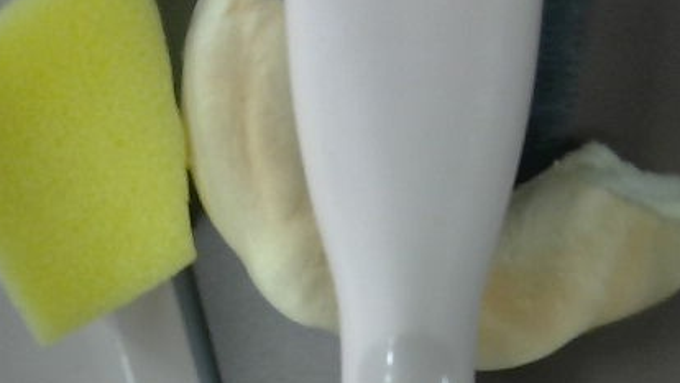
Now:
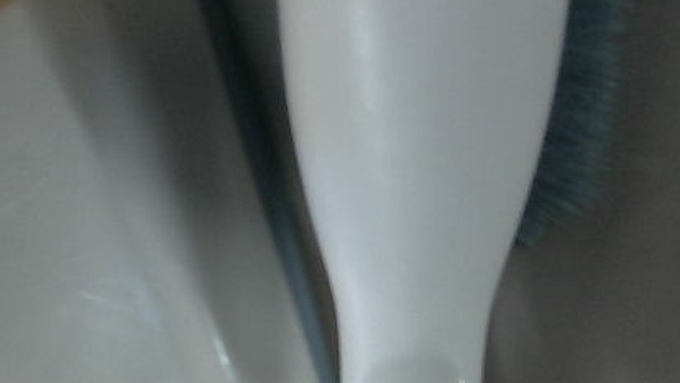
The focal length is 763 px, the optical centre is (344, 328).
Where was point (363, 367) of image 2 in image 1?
moved
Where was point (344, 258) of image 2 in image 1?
moved
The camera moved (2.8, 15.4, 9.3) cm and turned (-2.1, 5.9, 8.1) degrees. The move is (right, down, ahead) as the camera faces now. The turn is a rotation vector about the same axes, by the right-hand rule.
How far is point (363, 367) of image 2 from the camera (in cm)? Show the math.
In image 1: it moved, so can't triangulate
Depth by eye ≈ 12.2 cm
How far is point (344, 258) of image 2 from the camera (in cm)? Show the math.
In image 1: it moved, so can't triangulate
Depth by eye ≈ 11.5 cm
